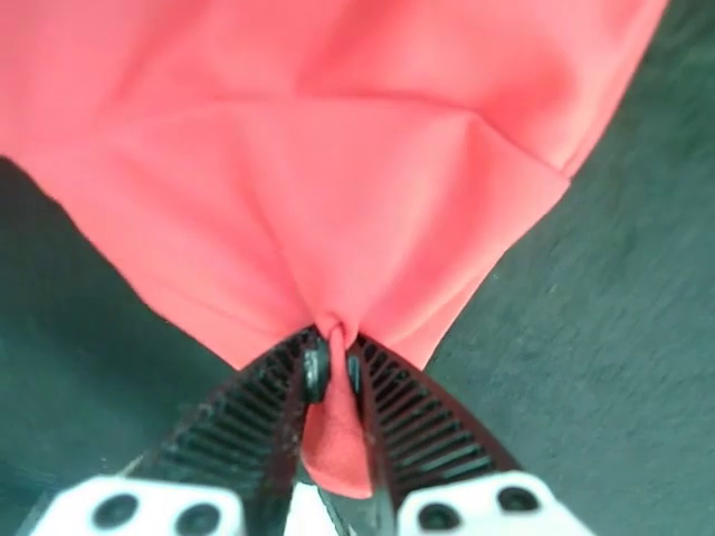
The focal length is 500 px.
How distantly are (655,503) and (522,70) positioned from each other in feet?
0.73

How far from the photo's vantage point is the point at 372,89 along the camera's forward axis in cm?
14.0

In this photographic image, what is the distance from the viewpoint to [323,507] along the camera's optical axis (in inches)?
9.90

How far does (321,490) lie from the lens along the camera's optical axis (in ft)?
0.81

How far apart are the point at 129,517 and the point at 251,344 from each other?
9.8 cm

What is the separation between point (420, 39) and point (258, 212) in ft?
0.22

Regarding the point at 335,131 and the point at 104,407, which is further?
the point at 104,407

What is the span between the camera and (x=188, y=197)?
0.15 m

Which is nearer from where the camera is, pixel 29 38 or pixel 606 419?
pixel 29 38

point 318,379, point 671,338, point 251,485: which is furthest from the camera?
point 671,338

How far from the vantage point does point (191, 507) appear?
7.3 cm

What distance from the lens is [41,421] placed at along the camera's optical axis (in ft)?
0.78

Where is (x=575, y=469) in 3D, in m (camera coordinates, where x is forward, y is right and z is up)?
(0.236, 0.097, -0.094)

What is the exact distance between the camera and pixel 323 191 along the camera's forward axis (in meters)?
0.15

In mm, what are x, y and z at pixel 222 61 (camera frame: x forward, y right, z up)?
(140, -40, 57)

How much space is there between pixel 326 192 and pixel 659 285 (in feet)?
0.42

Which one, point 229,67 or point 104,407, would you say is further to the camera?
point 104,407

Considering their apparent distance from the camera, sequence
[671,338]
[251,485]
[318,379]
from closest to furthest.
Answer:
[251,485], [318,379], [671,338]

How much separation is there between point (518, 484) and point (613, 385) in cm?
15.3

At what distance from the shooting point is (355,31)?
13.4 cm

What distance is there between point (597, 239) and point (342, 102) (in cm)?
10.2

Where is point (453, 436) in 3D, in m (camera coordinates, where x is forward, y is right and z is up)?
(0.094, 0.016, -0.031)

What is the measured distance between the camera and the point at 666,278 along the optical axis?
0.18m
